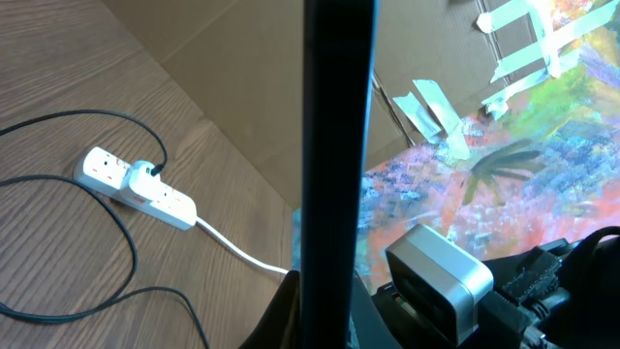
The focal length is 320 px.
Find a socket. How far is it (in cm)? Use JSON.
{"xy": [123, 180], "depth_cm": 47.7}
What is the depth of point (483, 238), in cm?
124.6
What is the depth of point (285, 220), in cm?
98.2
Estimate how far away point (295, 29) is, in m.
0.785
